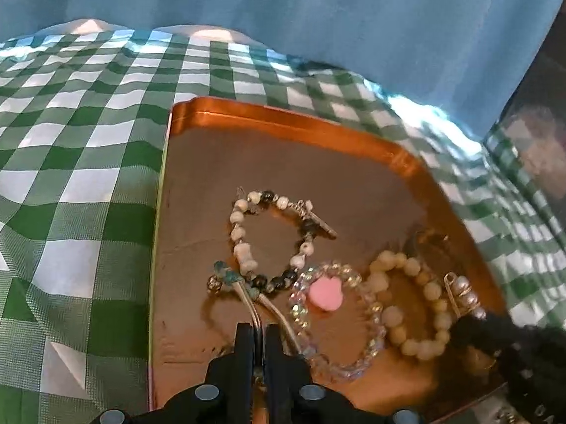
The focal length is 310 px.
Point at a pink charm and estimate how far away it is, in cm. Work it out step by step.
Location: (326, 293)
Edge pixels: (325, 275), (325, 311)
Size in pixels = 311 - 275 = 36 px
True size ~ 2.0 cm
Distance from the camera = focal length * true size / size in pixels = 310 * 2.0 / 36 = 17.2 cm
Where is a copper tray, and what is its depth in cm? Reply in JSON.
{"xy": [279, 125], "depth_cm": 25.1}
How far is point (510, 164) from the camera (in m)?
0.423
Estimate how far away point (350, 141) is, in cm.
27.0
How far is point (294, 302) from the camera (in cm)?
15.2
